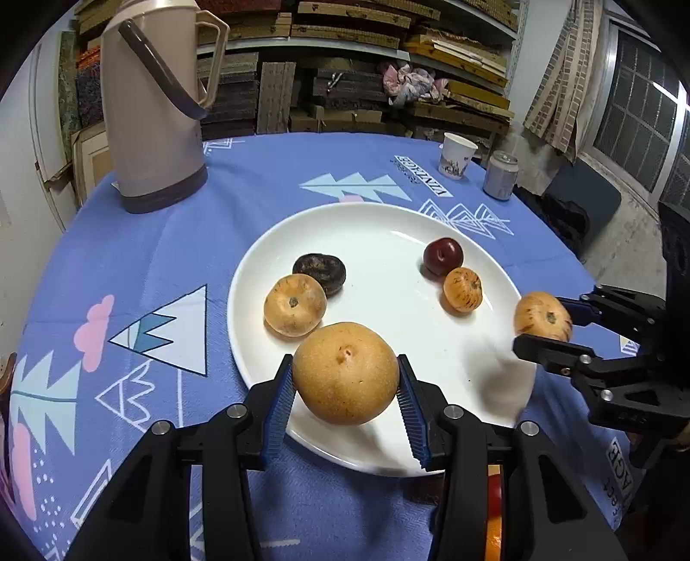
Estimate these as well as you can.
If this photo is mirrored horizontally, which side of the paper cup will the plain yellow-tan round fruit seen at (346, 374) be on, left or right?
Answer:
Right.
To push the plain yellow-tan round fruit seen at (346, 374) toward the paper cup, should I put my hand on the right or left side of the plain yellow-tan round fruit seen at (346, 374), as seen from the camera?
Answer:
Left.
